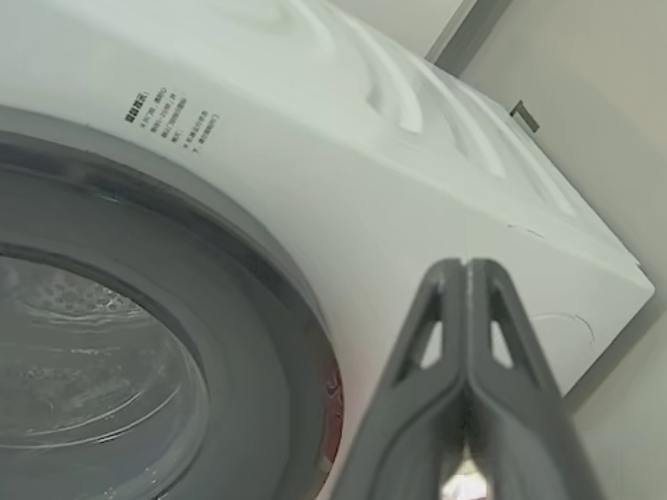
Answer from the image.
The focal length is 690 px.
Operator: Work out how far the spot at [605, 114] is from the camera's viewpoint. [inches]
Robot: 28.8 inches
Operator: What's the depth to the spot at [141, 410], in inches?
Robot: 22.4 inches
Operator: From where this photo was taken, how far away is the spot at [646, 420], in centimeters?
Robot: 53.0 centimeters
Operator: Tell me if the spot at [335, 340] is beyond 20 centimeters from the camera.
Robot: Yes
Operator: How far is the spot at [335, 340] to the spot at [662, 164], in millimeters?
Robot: 368 millimeters
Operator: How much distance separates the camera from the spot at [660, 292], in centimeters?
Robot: 56.6 centimeters
